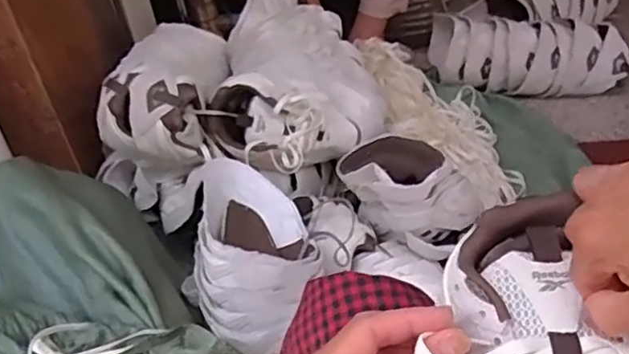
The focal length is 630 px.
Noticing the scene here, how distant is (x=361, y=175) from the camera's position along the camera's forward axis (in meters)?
0.842

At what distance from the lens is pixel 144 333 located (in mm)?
633

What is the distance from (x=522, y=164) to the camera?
112.2 cm

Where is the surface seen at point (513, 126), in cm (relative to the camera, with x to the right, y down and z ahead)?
(37.9, -9.1, 120.2)

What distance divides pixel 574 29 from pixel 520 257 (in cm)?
105.1

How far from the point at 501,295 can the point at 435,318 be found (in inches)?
1.76

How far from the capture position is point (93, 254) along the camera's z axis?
72.1 cm

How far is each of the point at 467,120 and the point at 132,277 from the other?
0.766 metres

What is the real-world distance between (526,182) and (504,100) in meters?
0.257

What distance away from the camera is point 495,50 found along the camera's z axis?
1.268 metres

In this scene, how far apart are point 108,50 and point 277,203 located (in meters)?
0.486

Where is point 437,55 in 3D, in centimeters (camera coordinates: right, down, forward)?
(28.2, -26.9, 146.4)

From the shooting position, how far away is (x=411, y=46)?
150.7 cm

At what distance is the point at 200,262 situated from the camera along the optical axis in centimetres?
76.0

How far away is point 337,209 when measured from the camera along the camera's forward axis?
87.7cm

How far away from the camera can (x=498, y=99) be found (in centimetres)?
128.4

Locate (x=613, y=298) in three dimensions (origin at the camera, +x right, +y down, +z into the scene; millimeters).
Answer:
(138, 57, 284)
